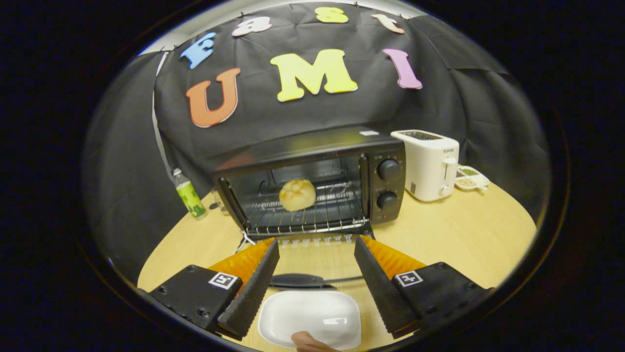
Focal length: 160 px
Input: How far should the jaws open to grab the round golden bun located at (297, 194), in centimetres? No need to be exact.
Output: Best guess: 7cm.
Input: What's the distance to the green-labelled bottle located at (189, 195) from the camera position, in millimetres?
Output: 390mm from the camera.
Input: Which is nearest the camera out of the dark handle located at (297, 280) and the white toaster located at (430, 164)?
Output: The dark handle is nearer.
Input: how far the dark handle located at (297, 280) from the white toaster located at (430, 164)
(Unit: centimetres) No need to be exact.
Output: Roughly 34cm.
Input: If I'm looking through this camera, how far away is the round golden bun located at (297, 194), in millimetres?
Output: Somewhere near 276mm.
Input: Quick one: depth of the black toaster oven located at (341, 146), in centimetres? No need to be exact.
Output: I'd say 21cm.
